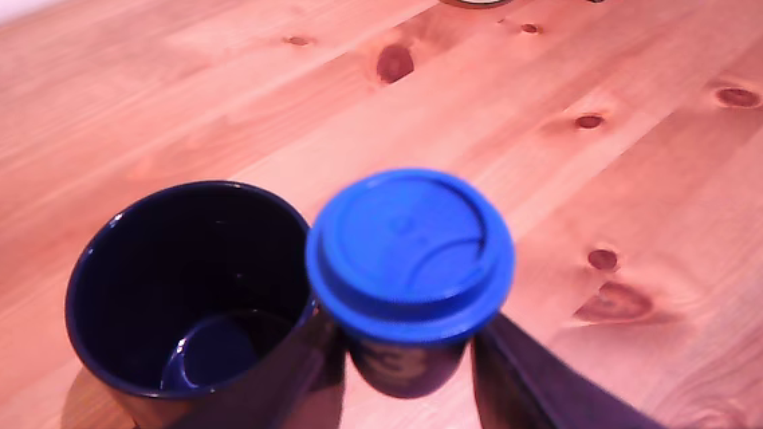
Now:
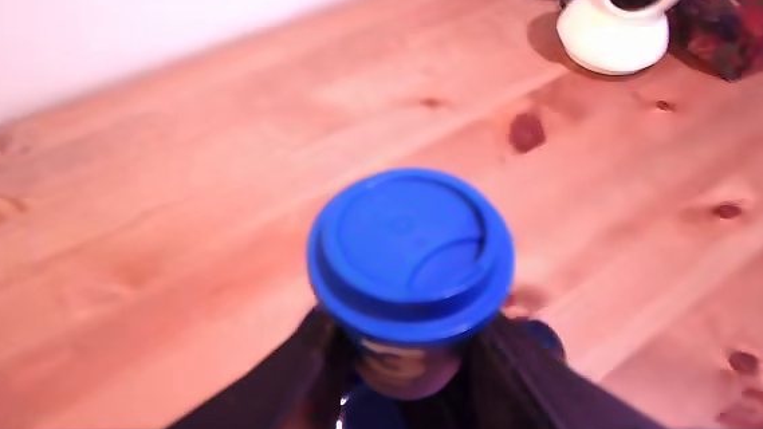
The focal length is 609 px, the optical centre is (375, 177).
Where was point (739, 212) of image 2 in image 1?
[600, 121]
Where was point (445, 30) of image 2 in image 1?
out of view
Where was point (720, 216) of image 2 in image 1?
[581, 127]
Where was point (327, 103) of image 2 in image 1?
[185, 48]
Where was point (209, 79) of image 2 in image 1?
[55, 32]
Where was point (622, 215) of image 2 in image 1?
[488, 133]
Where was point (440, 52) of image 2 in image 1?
out of view
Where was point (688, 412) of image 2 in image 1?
[547, 311]
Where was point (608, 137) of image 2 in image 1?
[475, 61]
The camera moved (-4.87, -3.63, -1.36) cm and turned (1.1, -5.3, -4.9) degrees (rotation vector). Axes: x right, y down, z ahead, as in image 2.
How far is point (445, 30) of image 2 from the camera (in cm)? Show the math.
In image 1: out of view, so can't triangulate
Depth by eye ≈ 51.5 cm
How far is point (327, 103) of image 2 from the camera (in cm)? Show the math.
In image 1: (185, 48)
Lens distortion: small
With the camera's turn undone = (185, 48) rotated by (-1.1, 5.3, 4.9) degrees = (257, 50)
Parallax in x = 257 − 327 = -70 px
Pixels from centre = 257 − 375 = -118 px
Depth = (focal length × move right − pixels from centre × move ahead) ÷ parallax = (609 × (-4.87) − (-118) × (-1.36)) ÷ (-70) = (-2965.83 − 160.48) ÷ (-70) = -3126.31 ÷ (-70) = 44.7 cm
